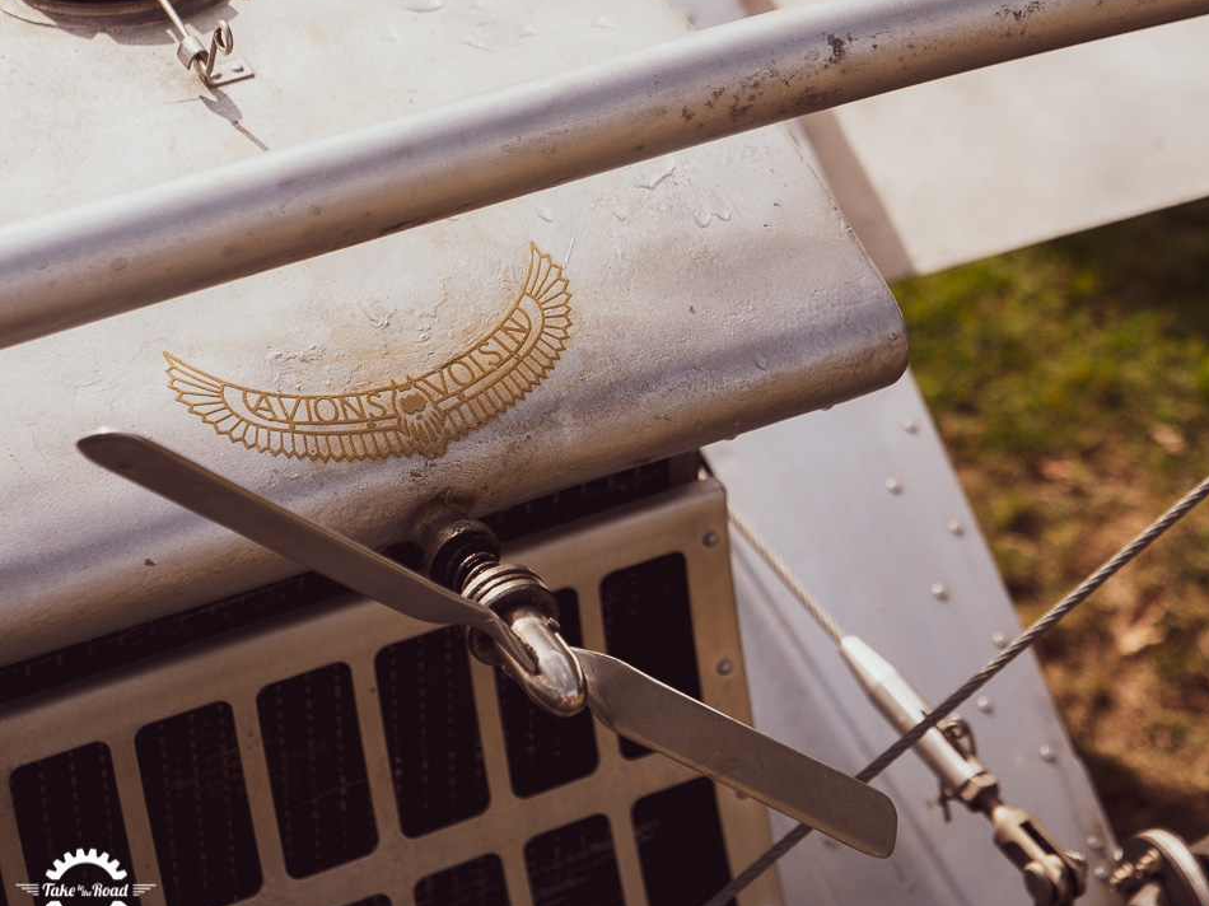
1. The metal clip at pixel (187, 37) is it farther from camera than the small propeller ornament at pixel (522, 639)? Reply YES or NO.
YES
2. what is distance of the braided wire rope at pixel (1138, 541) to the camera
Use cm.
It's about 86.1 centimeters away.
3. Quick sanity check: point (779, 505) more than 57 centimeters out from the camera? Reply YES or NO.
YES
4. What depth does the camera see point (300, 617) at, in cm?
I'd estimate 78.0 centimeters.
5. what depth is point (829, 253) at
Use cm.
It's about 79.9 centimeters away.
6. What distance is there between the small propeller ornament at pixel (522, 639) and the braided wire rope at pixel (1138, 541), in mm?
approx 270 millimeters
